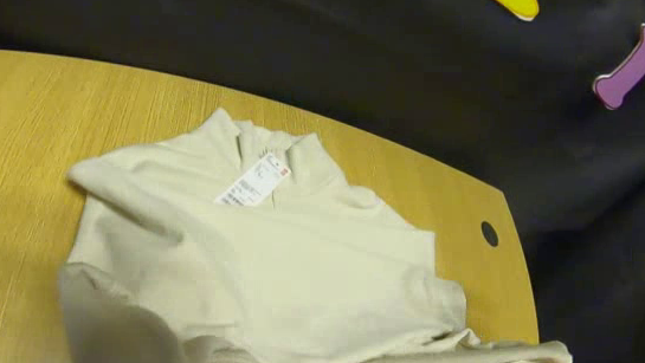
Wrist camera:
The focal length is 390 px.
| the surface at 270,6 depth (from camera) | 14 inches |
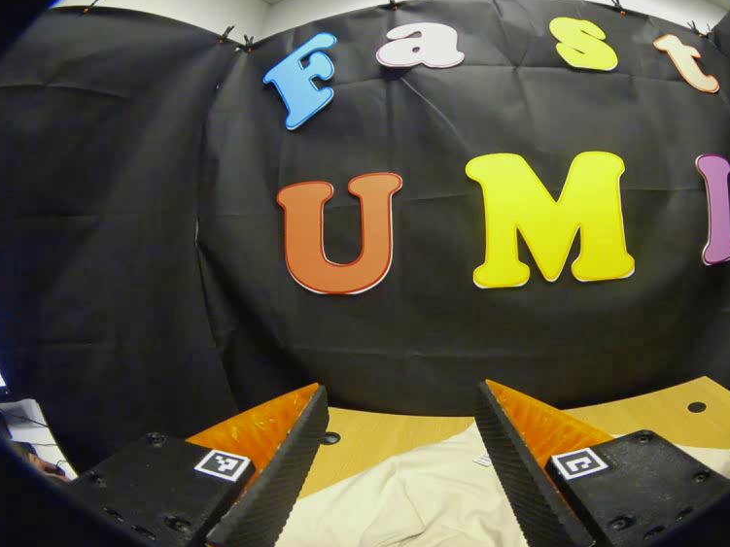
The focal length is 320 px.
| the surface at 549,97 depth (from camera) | 19 inches |
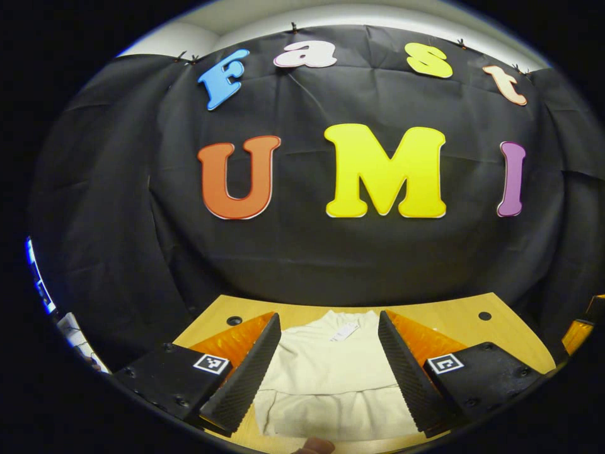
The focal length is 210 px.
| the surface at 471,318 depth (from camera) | 16 inches |
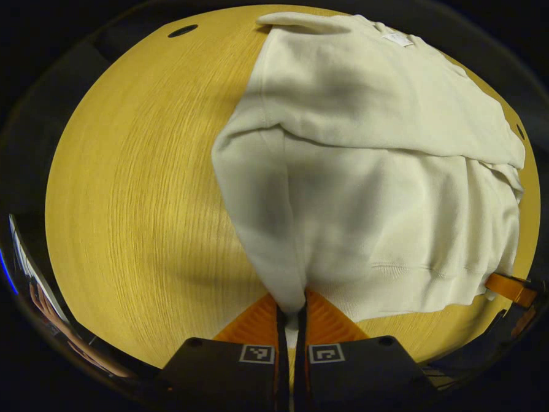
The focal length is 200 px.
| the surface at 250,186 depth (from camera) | 5 inches |
